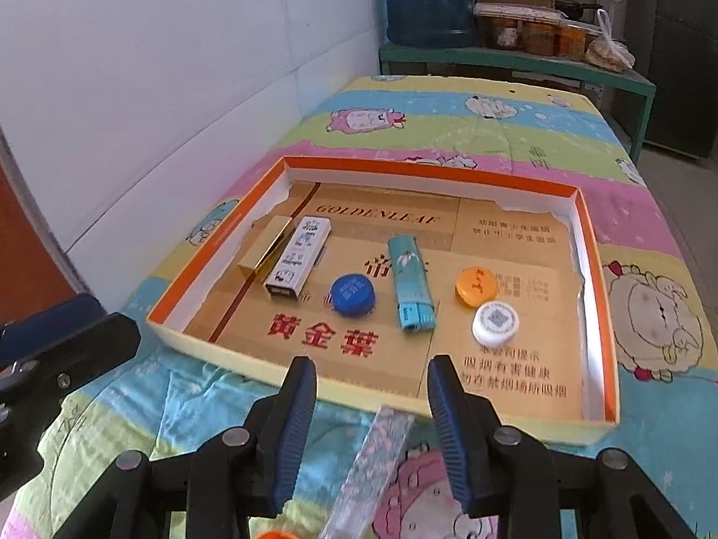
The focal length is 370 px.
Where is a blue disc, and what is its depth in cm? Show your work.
Location: (353, 294)
Endpoints: (332, 301), (373, 289)
Size in the image = √((373 − 332)² + (301 − 289)²) = 43 px
True size ≈ 2.9 cm
Distance = focal length × true size / size in the image = 370 × 2.9 / 43 = 25.0 cm
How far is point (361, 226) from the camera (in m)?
0.32
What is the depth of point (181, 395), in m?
0.21
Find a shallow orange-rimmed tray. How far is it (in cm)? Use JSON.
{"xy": [550, 386], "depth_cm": 20.2}
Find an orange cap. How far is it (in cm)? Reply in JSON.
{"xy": [476, 286], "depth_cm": 24.5}
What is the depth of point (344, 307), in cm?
24.9
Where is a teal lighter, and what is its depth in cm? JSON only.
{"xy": [416, 307], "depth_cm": 23.8}
